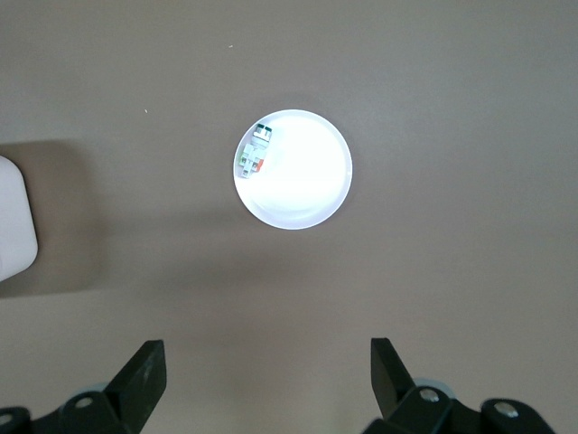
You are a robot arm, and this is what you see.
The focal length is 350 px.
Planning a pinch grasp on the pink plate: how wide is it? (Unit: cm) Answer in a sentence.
Side to side, the width of the pink plate is about 18.6 cm.
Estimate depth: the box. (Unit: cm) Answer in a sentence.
From the viewpoint of this photo, the box is 53.5 cm away.
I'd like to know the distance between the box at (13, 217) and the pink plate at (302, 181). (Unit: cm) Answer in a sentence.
A string stretched from the box to the pink plate would measure 45.1 cm.
